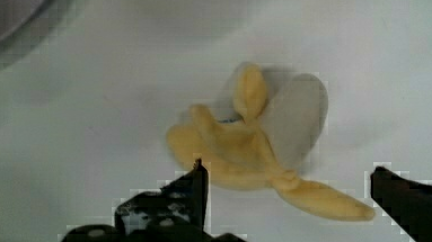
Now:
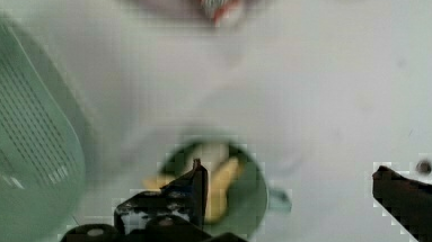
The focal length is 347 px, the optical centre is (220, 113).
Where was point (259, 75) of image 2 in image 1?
out of view
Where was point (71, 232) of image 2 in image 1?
on the gripper
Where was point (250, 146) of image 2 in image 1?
out of view
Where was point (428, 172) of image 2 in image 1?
out of view
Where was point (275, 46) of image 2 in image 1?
out of view
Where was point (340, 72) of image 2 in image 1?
out of view
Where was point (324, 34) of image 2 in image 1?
out of view
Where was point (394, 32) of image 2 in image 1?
out of view
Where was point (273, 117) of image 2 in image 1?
out of view
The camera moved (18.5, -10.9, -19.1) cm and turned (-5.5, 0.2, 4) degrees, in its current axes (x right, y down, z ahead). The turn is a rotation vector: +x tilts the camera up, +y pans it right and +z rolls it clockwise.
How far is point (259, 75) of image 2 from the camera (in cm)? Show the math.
Same point in image 1: out of view, so can't triangulate
Depth by eye ≈ 40.9 cm
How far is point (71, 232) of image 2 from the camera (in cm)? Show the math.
Same point in image 1: it moves with the camera, so can't triangulate
Depth by eye ≈ 9.8 cm
